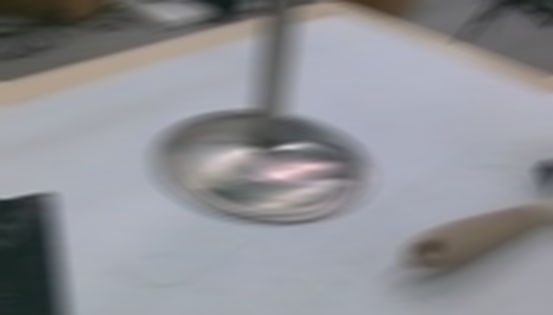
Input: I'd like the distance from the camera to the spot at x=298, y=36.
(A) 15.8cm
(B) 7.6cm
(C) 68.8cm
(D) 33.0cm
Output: C
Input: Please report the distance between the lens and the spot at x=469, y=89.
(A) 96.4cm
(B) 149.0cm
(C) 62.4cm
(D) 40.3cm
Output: C
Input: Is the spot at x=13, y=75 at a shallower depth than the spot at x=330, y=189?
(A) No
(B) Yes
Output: A
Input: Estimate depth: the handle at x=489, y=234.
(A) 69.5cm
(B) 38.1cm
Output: B
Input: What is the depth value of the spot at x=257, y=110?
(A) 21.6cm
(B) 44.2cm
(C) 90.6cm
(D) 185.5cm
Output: B
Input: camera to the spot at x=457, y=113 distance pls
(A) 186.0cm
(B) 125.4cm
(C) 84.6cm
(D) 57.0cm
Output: D
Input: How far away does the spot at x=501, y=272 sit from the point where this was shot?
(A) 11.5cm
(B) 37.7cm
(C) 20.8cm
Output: B
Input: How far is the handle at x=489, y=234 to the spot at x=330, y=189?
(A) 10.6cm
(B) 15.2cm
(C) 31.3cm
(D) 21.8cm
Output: A
